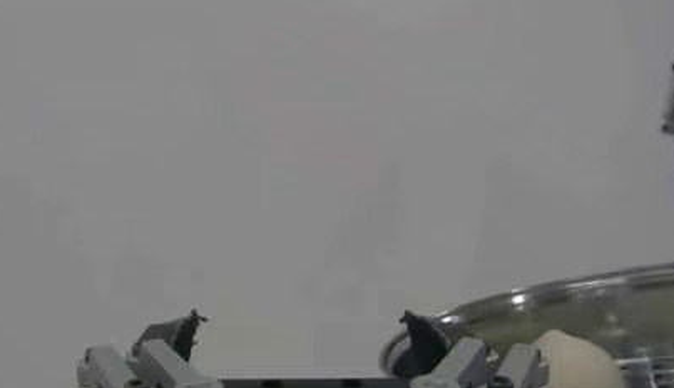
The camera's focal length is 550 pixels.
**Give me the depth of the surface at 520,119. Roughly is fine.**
approximately 27 inches

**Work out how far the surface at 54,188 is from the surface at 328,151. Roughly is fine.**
approximately 13 inches

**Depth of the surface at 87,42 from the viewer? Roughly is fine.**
approximately 24 inches

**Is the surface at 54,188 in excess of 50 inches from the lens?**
no

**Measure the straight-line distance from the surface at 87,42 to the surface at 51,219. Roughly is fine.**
approximately 8 inches

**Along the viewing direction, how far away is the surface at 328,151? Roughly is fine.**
approximately 26 inches

